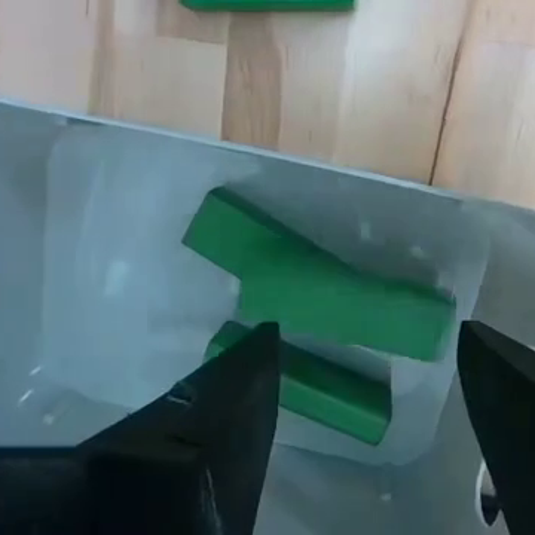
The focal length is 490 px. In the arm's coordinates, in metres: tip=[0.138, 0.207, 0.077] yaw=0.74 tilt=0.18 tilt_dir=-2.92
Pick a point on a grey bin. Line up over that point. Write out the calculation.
Grey bin: at (11, 149)
Spot straight below the gripper: (396, 254)
Offset right in the image ~ -0.135 m
Offset up in the image ~ 0.041 m
Image right, in the arm's axes = (cos(yaw), sin(yaw)) = (cos(0.74), sin(0.74)) = (0.738, 0.674)
Image up, in the arm's axes = (-sin(yaw), cos(yaw)) = (-0.674, 0.738)
Move = offset right * image right + offset up * image up = -0.135 * (0.738, 0.674) + 0.041 * (-0.674, 0.738) = (-0.127, -0.061) m
Goal = tip + move = (0.138, 0.207) + (-0.127, -0.061) = (0.011, 0.146) m
Length of the move = sqrt((-0.127)**2 + (-0.061)**2) = 0.141 m
Lined up before moving (within 0.02 m)? 0.141 >= 0.02, so no
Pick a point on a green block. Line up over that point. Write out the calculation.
Green block: at (314, 303)
Spot straight below the gripper: (396, 254)
Offset right in the image ~ -0.026 m
Offset up in the image ~ -0.011 m
Image right, in the arm's axes = (cos(yaw), sin(yaw)) = (cos(0.74), sin(0.74)) = (0.738, 0.674)
Image up, in the arm's axes = (-sin(yaw), cos(yaw)) = (-0.674, 0.738)
Move = offset right * image right + offset up * image up = -0.026 * (0.738, 0.674) + (-0.011) * (-0.674, 0.738) = (-0.012, -0.026) m
Goal = tip + move = (0.138, 0.207) + (-0.012, -0.026) = (0.126, 0.181) m
Length of the move = sqrt((-0.012)**2 + (-0.026)**2) = 0.029 m
Lined up before moving (within 0.02 m)? 0.029 >= 0.02, so no
